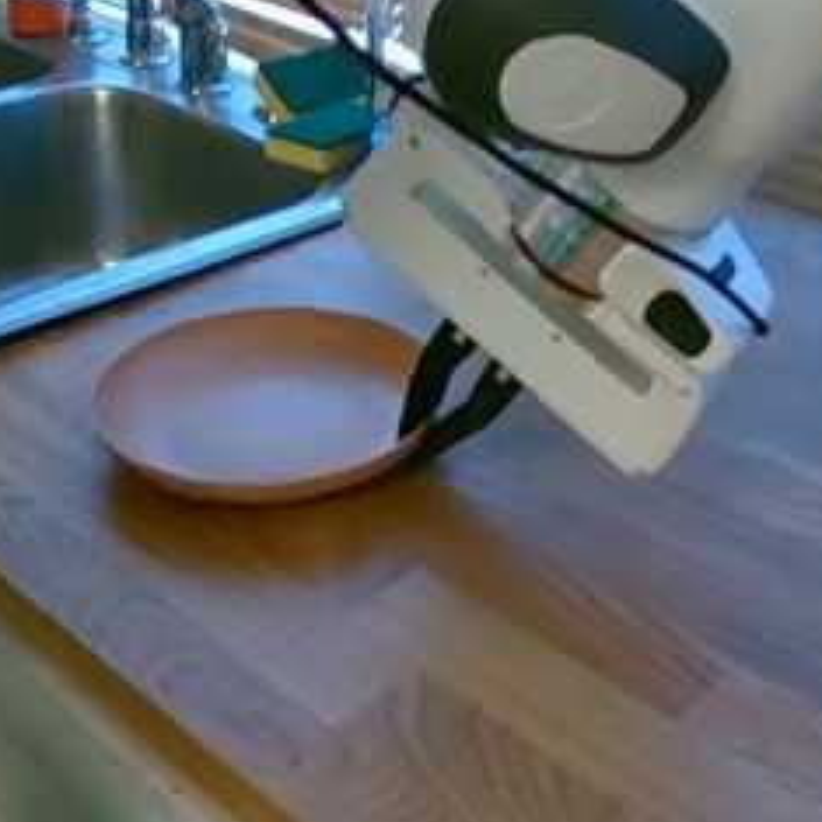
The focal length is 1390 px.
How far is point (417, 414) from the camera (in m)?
0.698
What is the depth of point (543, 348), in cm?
63.2
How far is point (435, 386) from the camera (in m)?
0.684
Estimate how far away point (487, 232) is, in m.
0.621
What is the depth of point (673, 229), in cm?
55.6
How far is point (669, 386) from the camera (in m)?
0.607
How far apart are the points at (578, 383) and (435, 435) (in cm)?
9.7
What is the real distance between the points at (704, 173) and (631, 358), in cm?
10.4
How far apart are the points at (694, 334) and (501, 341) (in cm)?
10.2
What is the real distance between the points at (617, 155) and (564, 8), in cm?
6.6
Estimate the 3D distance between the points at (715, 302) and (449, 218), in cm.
12.9
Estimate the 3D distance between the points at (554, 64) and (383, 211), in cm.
18.5
